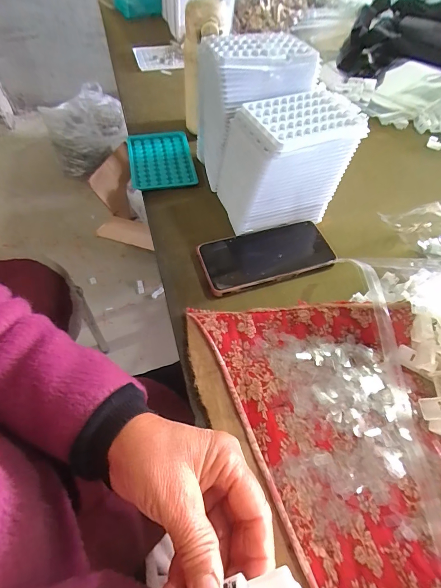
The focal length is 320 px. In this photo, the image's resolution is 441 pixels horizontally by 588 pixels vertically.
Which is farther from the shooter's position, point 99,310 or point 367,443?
point 99,310

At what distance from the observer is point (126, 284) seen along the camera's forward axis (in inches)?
47.01

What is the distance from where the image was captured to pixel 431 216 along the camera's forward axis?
42.7 centimetres

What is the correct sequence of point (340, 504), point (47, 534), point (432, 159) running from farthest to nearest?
point (432, 159) → point (340, 504) → point (47, 534)

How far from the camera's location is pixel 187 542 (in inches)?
7.51

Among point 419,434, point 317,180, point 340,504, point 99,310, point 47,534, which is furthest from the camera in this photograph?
point 99,310

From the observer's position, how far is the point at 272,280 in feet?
1.264

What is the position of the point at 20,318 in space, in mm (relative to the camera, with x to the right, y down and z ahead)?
(-177, 22, 284)

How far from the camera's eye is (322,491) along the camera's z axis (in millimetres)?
273

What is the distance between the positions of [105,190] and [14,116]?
994 mm

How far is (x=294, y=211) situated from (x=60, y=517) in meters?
0.396

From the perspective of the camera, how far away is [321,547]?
25.3cm

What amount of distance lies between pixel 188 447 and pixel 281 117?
1.126 feet

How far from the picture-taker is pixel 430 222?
429 millimetres

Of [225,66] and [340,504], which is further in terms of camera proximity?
[225,66]

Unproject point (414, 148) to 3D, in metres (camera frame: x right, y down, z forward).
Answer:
(0.348, -0.261, 0.576)

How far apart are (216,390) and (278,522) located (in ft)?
0.381

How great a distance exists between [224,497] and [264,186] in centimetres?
30.5

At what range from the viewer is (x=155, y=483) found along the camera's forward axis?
197 millimetres

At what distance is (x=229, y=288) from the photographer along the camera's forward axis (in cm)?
37.1

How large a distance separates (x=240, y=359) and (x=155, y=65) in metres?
0.648

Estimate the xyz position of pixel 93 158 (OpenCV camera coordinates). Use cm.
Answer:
(-54.5, -57.9, 137.6)
